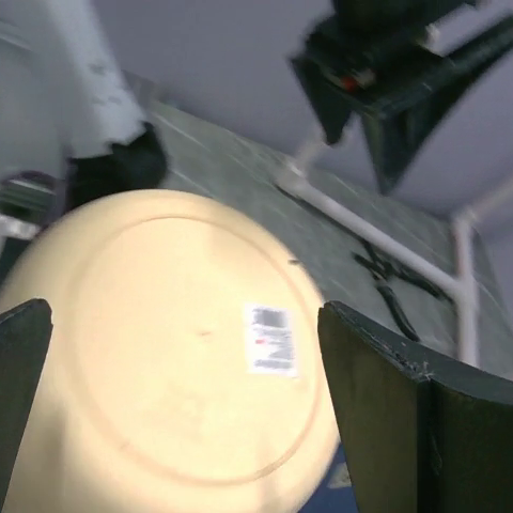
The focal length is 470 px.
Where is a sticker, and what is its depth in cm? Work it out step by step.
Location: (267, 321)
Opposite edges: (270, 307), (270, 373)
Apparent size = 373 - 307 = 66 px
Actual size ~ 3.9 cm
Distance = focal length * actual size / apparent size = 470 * 3.9 / 66 = 27.8 cm
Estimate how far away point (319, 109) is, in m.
0.360
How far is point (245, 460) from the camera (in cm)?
21.9
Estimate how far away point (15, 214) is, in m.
0.512
